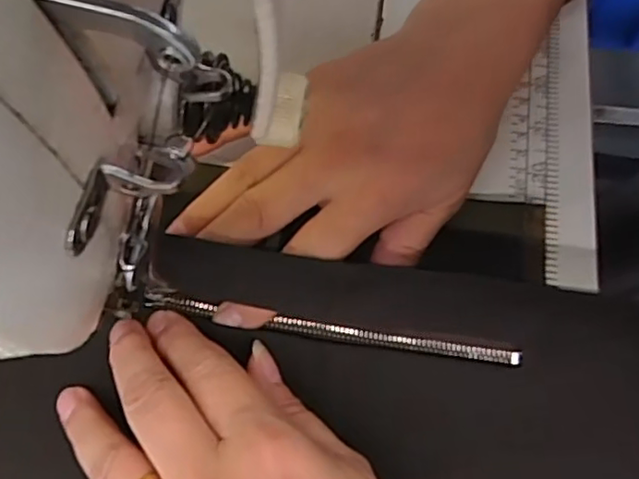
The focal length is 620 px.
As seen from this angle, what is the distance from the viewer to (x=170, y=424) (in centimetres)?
21.3

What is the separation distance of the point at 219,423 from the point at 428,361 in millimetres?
93

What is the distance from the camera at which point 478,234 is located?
283mm

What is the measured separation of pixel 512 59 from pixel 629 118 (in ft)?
2.89

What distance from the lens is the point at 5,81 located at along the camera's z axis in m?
0.09

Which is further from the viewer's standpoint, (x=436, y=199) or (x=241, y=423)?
(x=436, y=199)

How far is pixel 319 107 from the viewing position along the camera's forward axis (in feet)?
0.83

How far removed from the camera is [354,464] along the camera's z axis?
0.23 metres

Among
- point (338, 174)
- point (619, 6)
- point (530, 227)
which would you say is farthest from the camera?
point (619, 6)

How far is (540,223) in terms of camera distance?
28.2 centimetres

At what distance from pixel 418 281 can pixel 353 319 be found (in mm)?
32

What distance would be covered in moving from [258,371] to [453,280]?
86 millimetres

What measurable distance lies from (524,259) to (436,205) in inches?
1.98

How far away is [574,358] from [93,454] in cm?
18.8

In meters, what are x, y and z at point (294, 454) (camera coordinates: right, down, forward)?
(-0.008, 0.068, 0.206)

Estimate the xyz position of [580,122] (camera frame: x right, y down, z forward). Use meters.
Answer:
(0.134, -0.060, 0.311)

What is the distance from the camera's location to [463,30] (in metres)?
0.25

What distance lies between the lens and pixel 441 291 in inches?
10.04

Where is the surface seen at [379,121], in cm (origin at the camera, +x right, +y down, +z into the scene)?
(2.5, -4.8, 24.8)

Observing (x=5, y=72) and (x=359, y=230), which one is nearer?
(x=5, y=72)

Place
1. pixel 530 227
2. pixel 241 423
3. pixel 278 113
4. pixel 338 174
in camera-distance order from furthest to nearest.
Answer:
pixel 530 227 → pixel 338 174 → pixel 241 423 → pixel 278 113

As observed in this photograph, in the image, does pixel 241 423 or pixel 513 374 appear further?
pixel 513 374

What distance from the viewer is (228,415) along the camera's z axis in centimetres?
21.5
